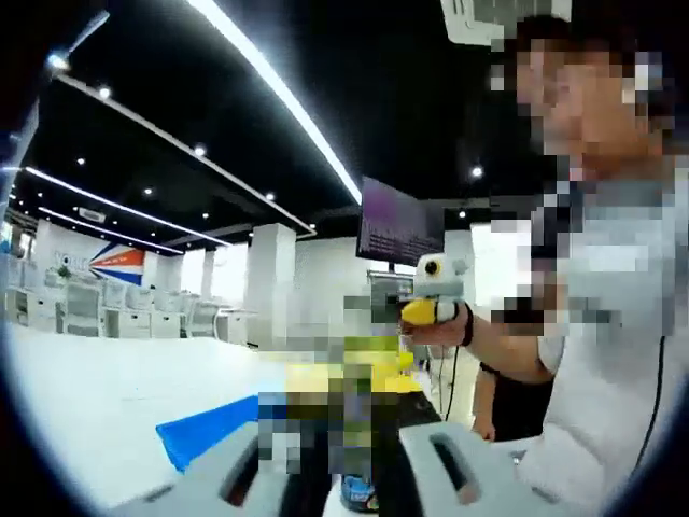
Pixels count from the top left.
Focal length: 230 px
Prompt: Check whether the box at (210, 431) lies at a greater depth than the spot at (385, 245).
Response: No.

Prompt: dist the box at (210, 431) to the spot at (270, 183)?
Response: 3.59m.

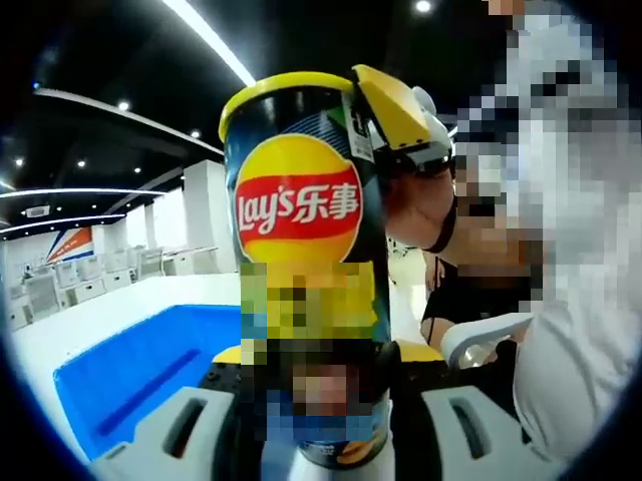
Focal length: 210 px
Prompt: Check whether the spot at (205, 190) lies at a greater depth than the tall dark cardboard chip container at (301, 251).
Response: Yes.

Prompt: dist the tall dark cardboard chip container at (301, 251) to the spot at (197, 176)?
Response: 4.59m.

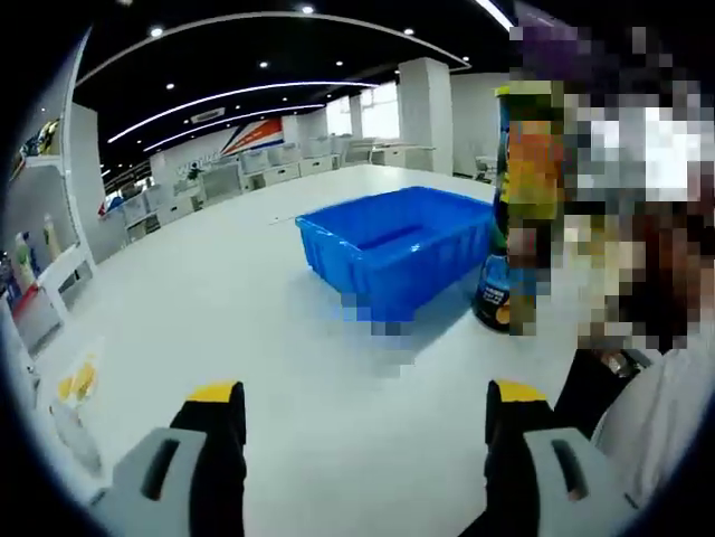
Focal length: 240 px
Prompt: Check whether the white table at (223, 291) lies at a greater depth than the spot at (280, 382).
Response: Yes.

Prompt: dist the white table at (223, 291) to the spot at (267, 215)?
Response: 0.35m.

